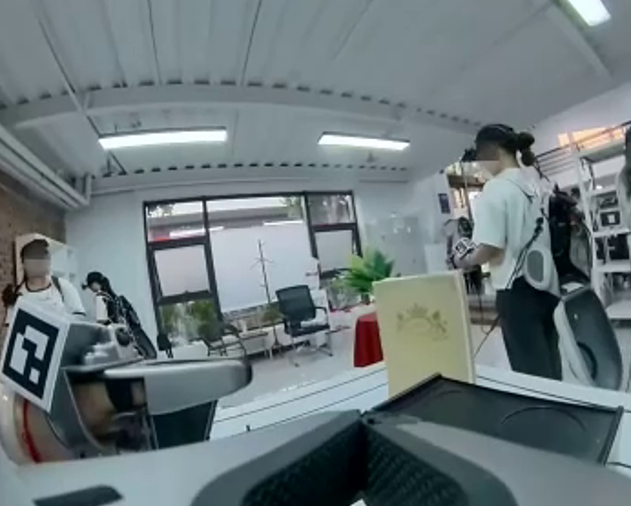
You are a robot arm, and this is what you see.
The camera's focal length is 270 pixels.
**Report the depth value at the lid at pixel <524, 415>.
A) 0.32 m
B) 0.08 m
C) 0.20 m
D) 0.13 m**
C

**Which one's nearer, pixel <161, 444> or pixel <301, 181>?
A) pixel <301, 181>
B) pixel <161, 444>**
B

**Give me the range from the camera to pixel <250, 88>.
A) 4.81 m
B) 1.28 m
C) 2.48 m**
C

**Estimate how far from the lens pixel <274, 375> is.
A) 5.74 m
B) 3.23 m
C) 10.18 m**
B

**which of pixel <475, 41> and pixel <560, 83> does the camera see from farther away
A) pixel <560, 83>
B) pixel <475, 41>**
A

